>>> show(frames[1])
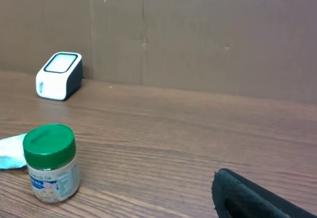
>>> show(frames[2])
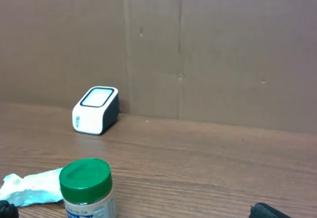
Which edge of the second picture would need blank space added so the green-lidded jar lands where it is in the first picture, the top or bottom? Bottom.
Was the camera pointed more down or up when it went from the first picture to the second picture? Up.
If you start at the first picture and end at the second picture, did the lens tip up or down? Up.
